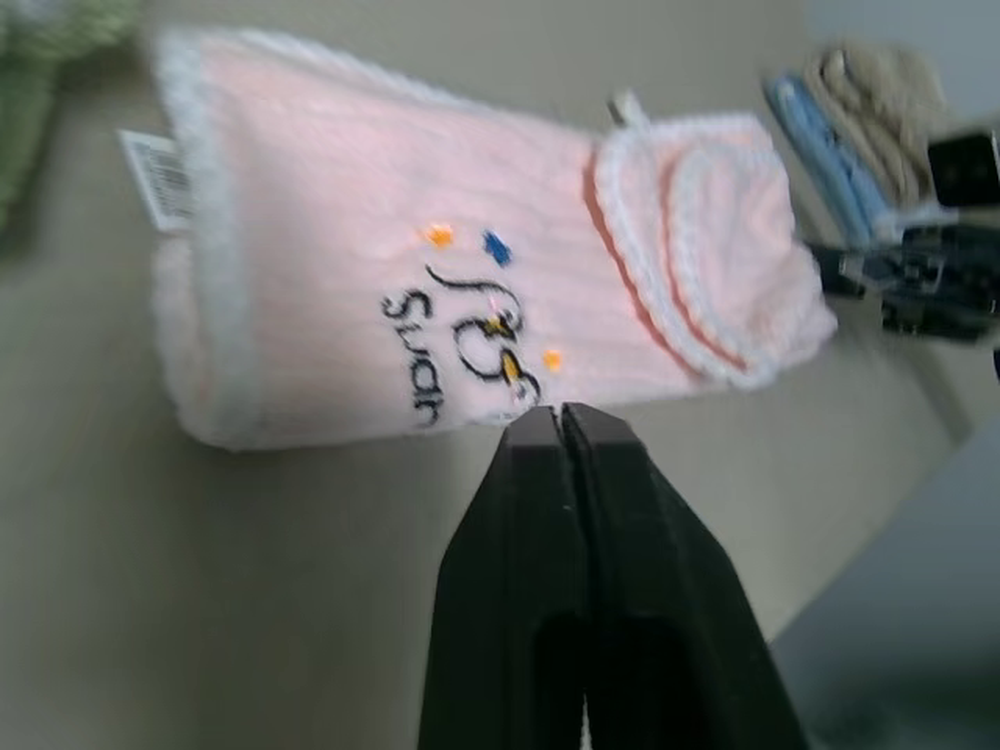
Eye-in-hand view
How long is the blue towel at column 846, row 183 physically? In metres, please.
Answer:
approx. 0.147 metres
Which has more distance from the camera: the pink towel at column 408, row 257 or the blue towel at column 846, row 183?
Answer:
the blue towel
